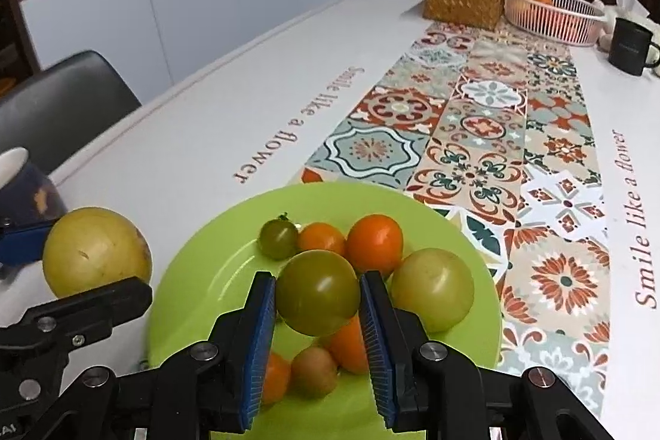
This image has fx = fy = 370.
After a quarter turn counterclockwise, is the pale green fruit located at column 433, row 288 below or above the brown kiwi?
above

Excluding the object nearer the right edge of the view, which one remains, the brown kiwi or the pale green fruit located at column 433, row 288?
the brown kiwi

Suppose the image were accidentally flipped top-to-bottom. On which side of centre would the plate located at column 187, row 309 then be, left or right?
left

